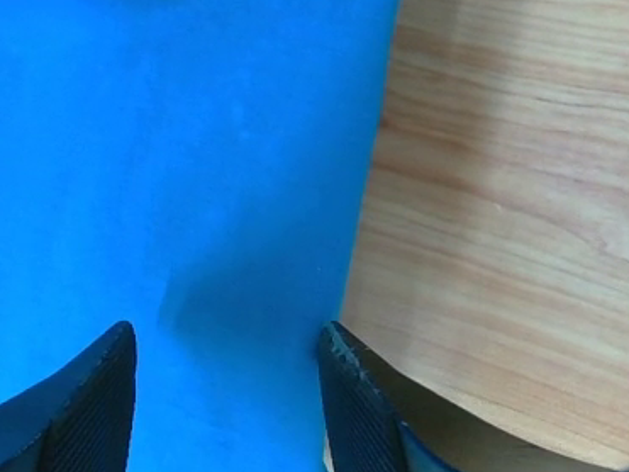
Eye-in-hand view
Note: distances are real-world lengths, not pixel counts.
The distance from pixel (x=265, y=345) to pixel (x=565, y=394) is 3.4 inches.
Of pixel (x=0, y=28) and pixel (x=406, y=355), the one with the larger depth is pixel (x=406, y=355).
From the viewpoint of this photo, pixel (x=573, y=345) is 7.3 inches away.
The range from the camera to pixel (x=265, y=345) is 6.5 inches.
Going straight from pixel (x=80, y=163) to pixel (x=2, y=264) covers 1.6 inches.
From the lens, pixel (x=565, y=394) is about 7.5 inches away.
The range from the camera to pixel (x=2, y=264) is 7.1 inches.
